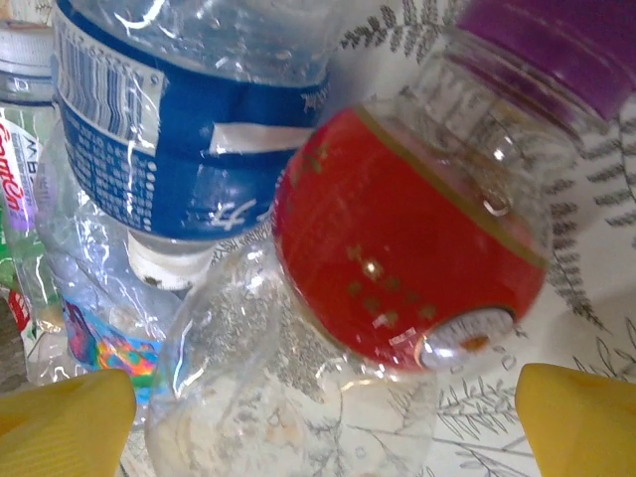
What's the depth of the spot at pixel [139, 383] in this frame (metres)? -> 0.190
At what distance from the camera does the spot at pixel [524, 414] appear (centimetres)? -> 9.1
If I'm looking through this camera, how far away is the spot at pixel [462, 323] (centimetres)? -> 6.3
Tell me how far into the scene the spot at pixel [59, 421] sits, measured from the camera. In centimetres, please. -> 6.8
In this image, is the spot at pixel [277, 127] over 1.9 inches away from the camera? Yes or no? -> Yes
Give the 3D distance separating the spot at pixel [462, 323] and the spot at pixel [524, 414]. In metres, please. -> 0.048
